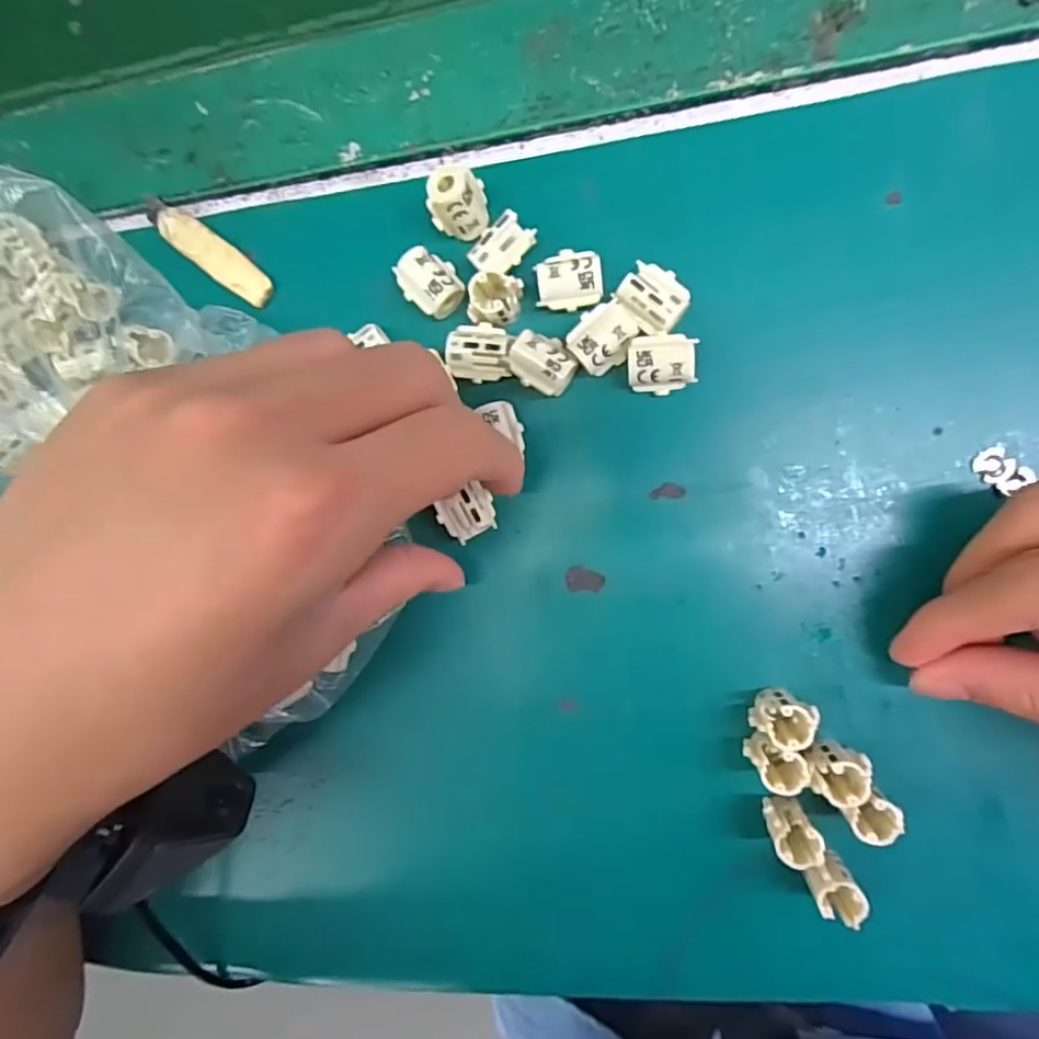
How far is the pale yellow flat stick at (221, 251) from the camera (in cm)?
23.8
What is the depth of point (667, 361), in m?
0.205
